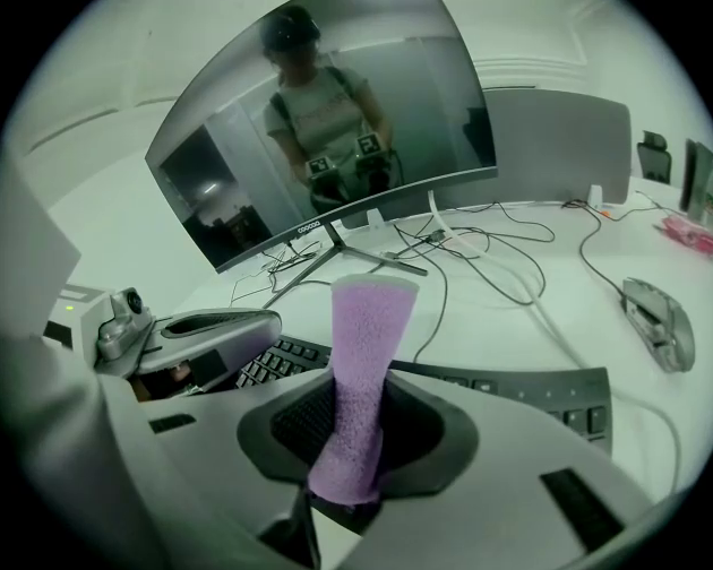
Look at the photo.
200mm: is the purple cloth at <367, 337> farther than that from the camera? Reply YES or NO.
NO
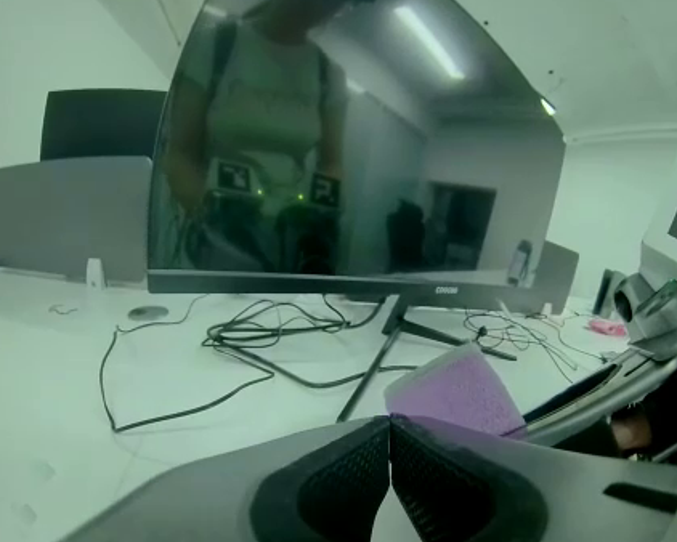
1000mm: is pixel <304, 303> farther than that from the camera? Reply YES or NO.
NO
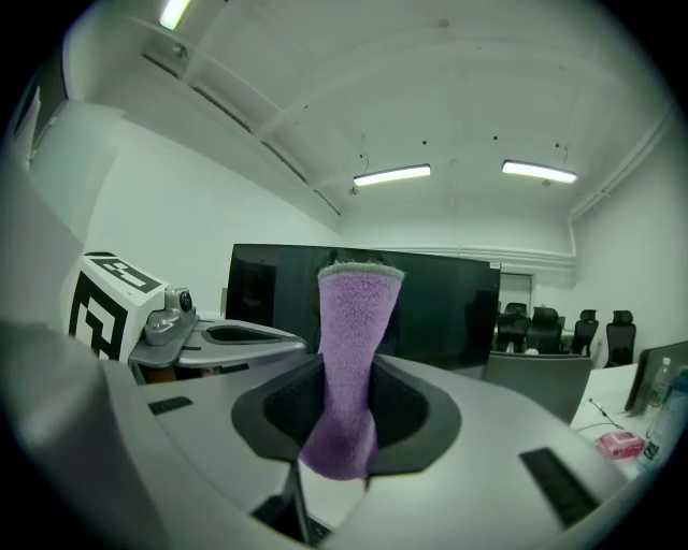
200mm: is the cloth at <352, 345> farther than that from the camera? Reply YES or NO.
NO
